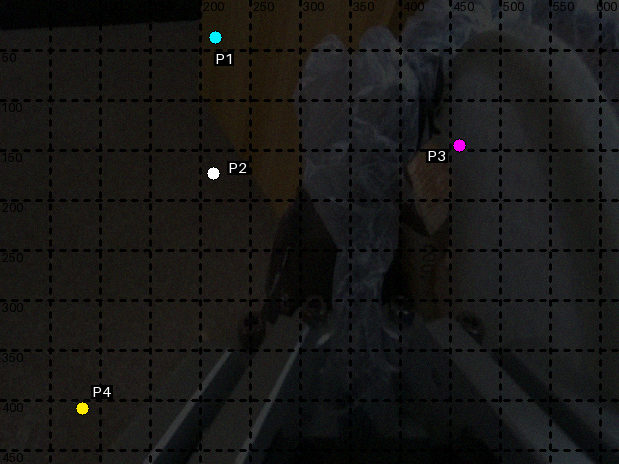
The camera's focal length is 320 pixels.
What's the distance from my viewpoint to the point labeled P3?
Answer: That's 0.119 m.
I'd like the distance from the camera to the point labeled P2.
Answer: Estimated at 0.604 m.
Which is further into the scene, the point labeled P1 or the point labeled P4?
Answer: The point labeled P1 lies farther out.
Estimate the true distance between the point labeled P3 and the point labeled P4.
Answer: 0.432 m or so.
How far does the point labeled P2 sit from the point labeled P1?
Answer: Approximately 0.197 m.
